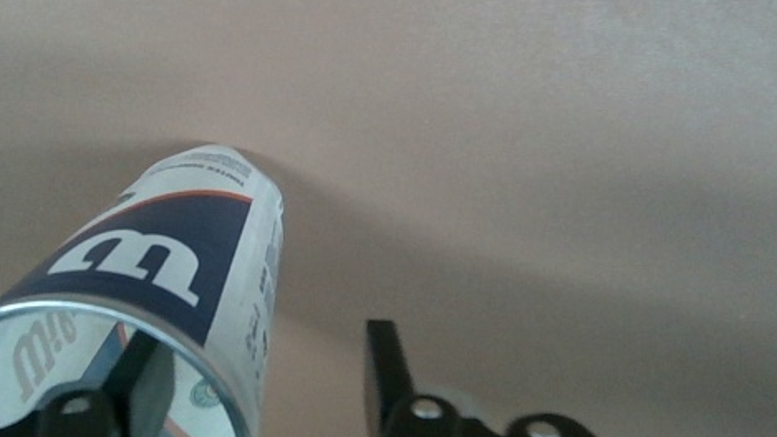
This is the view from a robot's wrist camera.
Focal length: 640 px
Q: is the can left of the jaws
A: Yes
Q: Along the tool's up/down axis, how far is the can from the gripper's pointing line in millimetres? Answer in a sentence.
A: The end-effector-frame vertical offset from the gripper line to the can comes out to 30 millimeters up.
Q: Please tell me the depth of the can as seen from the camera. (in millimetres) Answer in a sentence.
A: The distance between the lens and the can is 162 millimeters.
